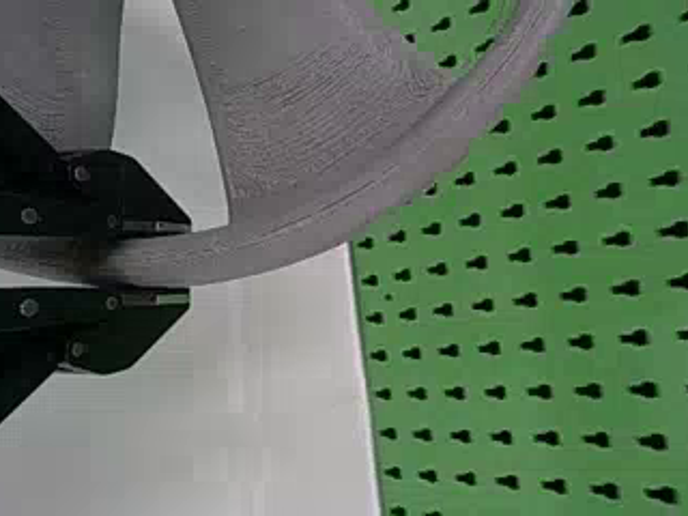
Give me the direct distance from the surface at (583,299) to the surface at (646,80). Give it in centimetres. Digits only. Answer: 22.6
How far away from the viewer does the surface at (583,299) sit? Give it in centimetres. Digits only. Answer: 46.3
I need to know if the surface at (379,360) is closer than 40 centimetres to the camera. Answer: No.
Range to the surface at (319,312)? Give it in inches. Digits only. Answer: 21.9
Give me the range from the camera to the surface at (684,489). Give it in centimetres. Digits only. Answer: 40.2
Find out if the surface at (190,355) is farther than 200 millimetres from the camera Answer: Yes.
